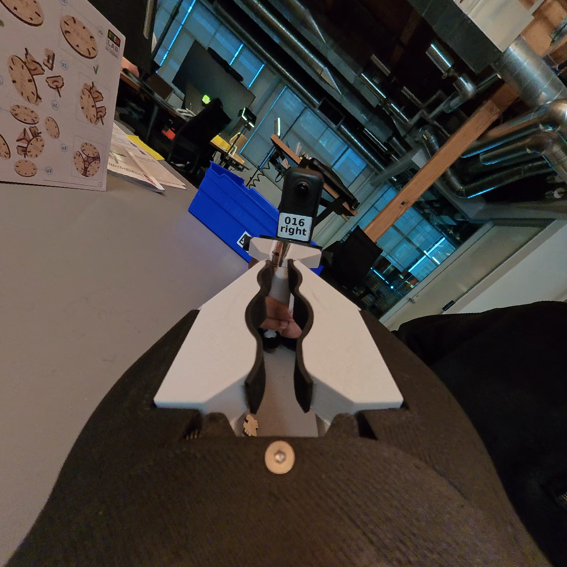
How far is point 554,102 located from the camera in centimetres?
182.2

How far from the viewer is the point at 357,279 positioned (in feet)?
8.57

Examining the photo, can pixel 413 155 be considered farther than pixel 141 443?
Yes

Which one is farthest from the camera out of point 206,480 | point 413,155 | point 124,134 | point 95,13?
point 413,155

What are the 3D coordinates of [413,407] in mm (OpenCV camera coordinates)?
(33, 32, 63)

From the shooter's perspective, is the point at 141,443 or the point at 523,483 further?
the point at 523,483

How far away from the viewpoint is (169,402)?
0.06 m

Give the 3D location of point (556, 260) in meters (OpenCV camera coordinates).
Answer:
(2.690, -0.219, 2.450)

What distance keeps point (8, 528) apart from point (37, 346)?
0.08 metres

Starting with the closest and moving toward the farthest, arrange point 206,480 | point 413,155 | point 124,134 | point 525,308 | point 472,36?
point 206,480
point 525,308
point 124,134
point 472,36
point 413,155

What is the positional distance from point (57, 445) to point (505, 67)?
3.18 meters

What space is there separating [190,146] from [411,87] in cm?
337.1

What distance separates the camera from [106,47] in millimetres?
264

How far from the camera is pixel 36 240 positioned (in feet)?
0.64

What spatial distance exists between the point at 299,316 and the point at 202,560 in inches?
3.10

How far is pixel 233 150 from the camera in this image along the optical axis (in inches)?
161.77

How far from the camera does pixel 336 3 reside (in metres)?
3.50

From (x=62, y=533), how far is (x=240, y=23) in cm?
723.2

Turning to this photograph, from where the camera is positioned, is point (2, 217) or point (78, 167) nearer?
point (2, 217)

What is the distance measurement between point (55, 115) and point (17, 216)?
113mm

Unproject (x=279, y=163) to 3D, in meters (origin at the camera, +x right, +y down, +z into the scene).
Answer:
(-0.029, -0.915, 1.926)

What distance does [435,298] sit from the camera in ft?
11.19

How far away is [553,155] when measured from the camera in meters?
2.06
